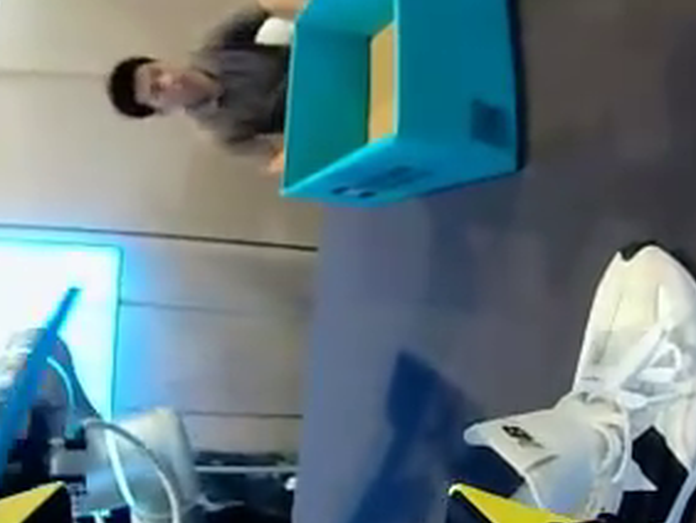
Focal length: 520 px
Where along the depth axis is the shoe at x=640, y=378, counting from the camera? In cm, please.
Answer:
26.1 centimetres
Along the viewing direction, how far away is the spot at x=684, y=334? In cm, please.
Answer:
26.4 centimetres
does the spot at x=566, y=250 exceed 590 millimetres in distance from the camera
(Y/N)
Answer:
N
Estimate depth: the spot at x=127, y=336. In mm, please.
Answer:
1886 millimetres
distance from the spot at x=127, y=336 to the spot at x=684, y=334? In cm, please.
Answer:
195.6 centimetres
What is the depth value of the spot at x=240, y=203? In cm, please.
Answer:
207.8 centimetres
